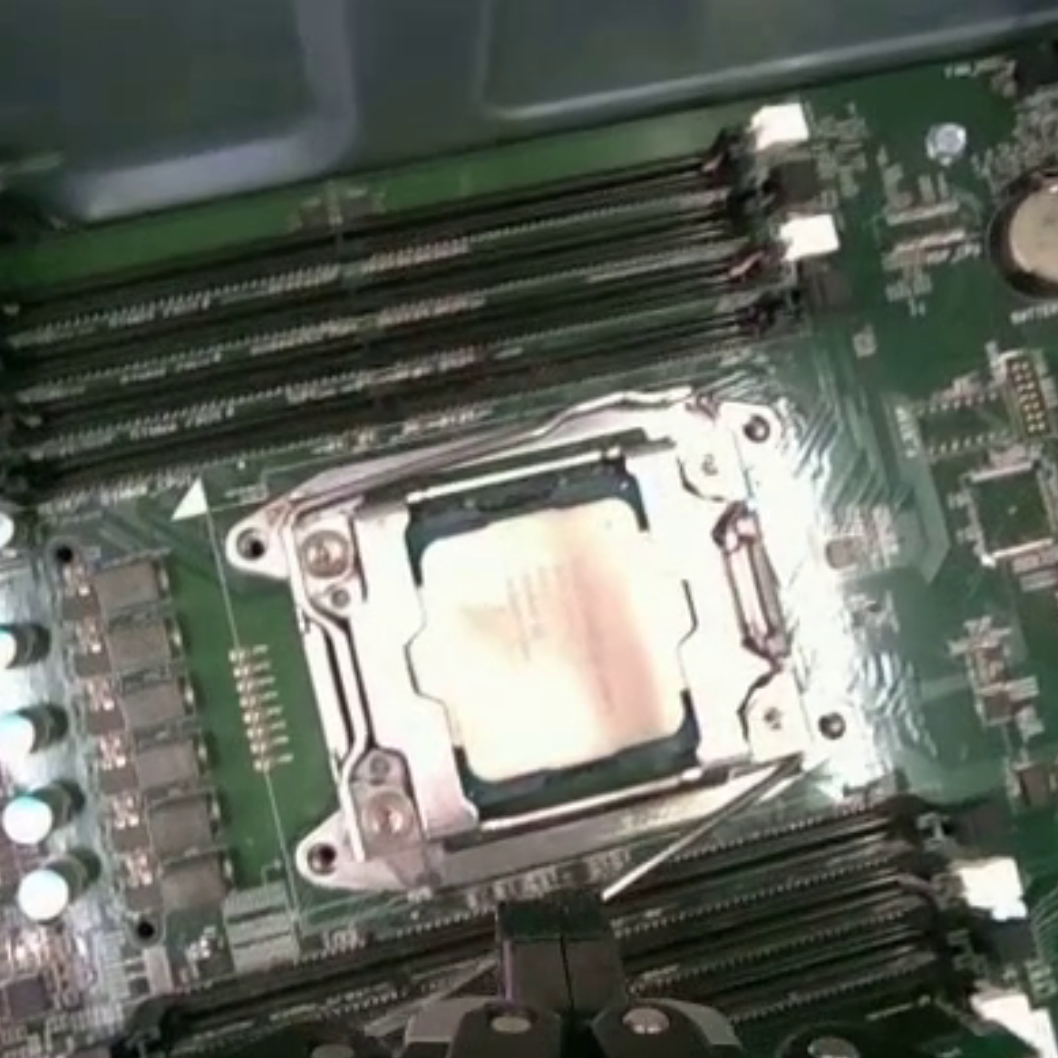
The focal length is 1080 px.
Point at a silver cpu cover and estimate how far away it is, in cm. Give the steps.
Pixel: (539, 616)
Edges: (316, 690), (775, 585)
Span in the image = sqrt((775 - 316)^2 + (690 - 585)^2) = 471 px
True span ≈ 8.3 cm
Depth = focal length * true span / span in the image = 1080 * 8.3 / 471 = 19.0 cm
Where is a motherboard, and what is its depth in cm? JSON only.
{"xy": [164, 610], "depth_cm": 18.8}
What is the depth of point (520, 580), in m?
0.186
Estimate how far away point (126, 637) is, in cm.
18.1
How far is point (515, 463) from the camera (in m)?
0.192
